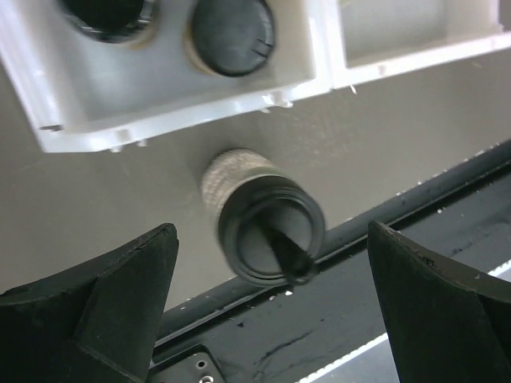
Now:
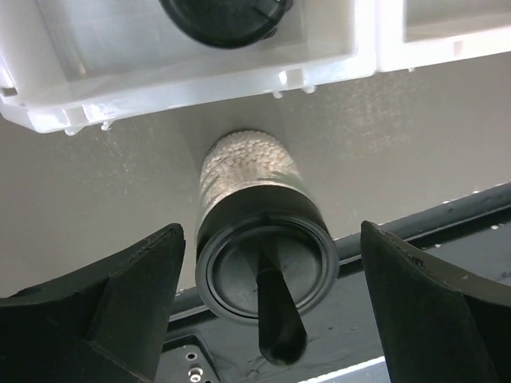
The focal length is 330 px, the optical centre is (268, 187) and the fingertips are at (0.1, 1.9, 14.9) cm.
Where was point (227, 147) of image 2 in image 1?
[223, 162]
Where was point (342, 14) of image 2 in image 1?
[303, 54]
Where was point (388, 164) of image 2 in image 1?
[348, 167]
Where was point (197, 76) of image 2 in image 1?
[210, 100]
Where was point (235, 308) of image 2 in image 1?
[257, 273]
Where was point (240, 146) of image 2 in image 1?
[233, 159]
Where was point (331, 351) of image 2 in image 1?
[326, 341]
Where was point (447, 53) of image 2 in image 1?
[376, 73]
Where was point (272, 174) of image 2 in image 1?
[265, 170]
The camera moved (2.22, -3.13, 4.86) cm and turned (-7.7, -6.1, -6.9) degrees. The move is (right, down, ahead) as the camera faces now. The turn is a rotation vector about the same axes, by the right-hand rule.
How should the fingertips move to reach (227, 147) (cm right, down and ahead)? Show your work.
In image 1: (223, 162)
Lens distortion: small
Corrected for the turn = (223, 162) rotated by (7.7, 6.1, 6.9) degrees = (264, 114)
Disparity in x = 264 - 227 = 37 px
Pixels from centre = 264 - 268 = -4 px
Depth = (focal length * move right - pixels from centre * move ahead) / disparity = (330 * 2.22 - (-4) * 4.86) / 37 = (732.6 - (-19.44)) / 37 = 752.04 / 37 = 20.3 cm
Right of the camera = (x - centre x) * depth / focal length = (227 - 268) * 20.3 / 330 = -2.5 cm
Down from the camera = (y - centre y) * depth / focal length = (147 - 187) * 20.3 / 330 = -2.5 cm
From the fingertips = (right, down, depth) - fingertips = (-2.5, -2.5, 20.3) - (0.1, 1.9, 14.9) = (-2.6, -4.4, 5.4) cm
Between the fingers? no
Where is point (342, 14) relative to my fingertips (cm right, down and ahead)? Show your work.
In image 1: (303, 54)
Lens distortion: small
Corrected for the turn = (303, 54) rotated by (7.7, 6.1, 6.9) degrees = (363, 4)
Disparity in x = 363 - 342 = 21 px
Pixels from centre = 363 - 268 = 95 px
Depth = (focal length * move right - pixels from centre * move ahead) / disparity = (330 * 2.22 - 95 * 4.86) / 21 = (732.6 - 461.7) / 21 = 270.9 / 21 = 12.9 cm
Right of the camera = (x - centre x) * depth / focal length = (342 - 268) * 12.9 / 330 = 2.9 cm
Down from the camera = (y - centre y) * depth / focal length = (14 - 187) * 12.9 / 330 = -6.8 cm
From the fingertips = (right, down, depth) - fingertips = (2.9, -6.8, 12.9) - (0.1, 1.9, 14.9) = (2.8, -8.7, -2.0) cm
Between the fingers? no
